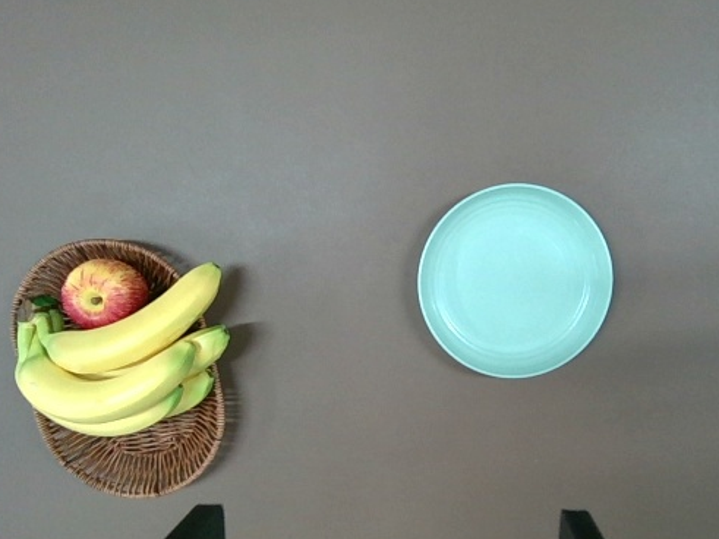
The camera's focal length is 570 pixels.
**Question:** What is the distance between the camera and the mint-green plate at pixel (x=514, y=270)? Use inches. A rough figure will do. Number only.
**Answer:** 24

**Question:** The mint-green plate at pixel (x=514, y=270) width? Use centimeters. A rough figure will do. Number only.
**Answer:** 20

